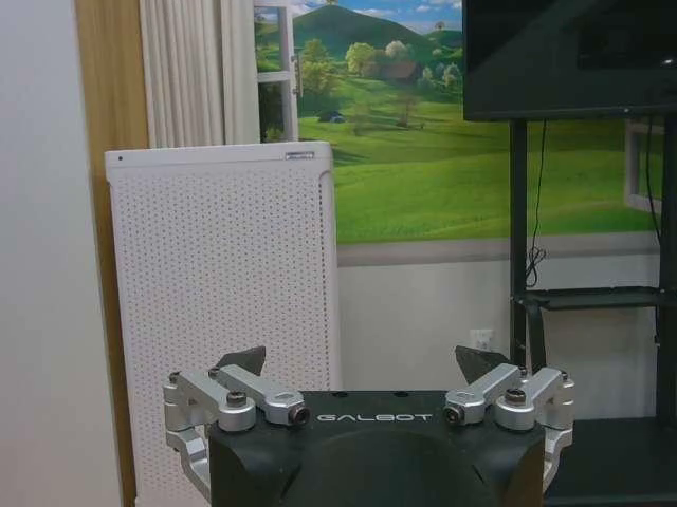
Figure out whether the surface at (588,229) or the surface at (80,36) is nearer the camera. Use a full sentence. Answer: Looking at the surface at (80,36) and the surface at (588,229), what sits nearer the lens is the surface at (80,36).
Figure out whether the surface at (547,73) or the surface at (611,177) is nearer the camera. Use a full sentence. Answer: Looking at the surface at (611,177) and the surface at (547,73), what sits nearer the lens is the surface at (547,73).
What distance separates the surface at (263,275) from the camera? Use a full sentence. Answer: The z-distance from the camera to the surface at (263,275) is 40.1 inches.
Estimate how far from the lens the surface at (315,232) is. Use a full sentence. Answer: The surface at (315,232) sits 39.6 inches from the camera.
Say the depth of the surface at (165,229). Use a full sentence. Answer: The distance between the lens and the surface at (165,229) is 39.9 inches.
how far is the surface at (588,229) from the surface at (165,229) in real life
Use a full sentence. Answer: As the crow flies, the surface at (165,229) to the surface at (588,229) is 54.9 inches.
